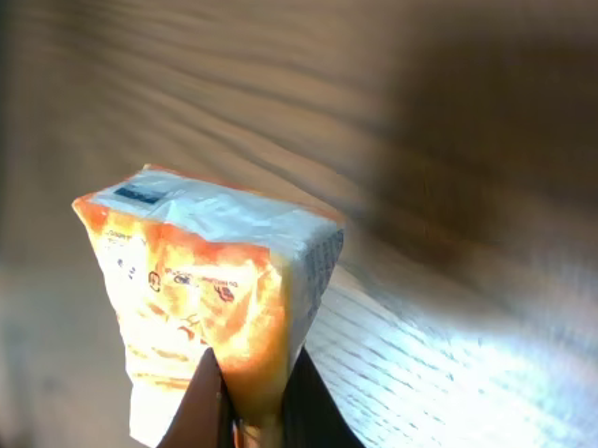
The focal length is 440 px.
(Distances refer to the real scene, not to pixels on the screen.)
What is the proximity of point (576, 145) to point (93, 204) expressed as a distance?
116mm

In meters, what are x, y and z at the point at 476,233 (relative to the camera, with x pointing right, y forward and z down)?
(0.049, 0.132, 0.003)

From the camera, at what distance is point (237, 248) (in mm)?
76

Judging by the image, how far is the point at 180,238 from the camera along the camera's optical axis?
82 mm

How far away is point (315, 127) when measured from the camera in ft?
0.533

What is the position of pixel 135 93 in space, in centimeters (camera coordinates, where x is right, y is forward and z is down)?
(-9.0, 23.4, -7.2)

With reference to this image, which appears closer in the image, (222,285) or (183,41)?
(222,285)

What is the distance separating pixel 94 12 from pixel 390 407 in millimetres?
266

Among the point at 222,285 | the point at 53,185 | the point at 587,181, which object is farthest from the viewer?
the point at 53,185

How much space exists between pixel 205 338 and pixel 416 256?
8.1 centimetres

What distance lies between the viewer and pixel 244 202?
0.319ft

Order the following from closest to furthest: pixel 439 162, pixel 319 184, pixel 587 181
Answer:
1. pixel 587 181
2. pixel 439 162
3. pixel 319 184

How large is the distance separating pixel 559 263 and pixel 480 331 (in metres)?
0.028

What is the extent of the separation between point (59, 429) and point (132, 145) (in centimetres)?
26.1

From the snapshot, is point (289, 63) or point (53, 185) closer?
point (289, 63)

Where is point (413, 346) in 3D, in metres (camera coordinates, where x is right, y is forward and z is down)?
(0.036, 0.146, 0.039)

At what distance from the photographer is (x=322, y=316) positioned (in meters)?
0.168

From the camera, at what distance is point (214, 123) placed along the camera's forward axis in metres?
0.196

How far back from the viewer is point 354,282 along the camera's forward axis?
0.158 metres

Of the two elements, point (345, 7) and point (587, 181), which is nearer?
point (587, 181)

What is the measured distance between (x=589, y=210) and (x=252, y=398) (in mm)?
93

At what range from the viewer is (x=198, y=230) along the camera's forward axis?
8.4 cm

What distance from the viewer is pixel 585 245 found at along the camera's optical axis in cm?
11.6
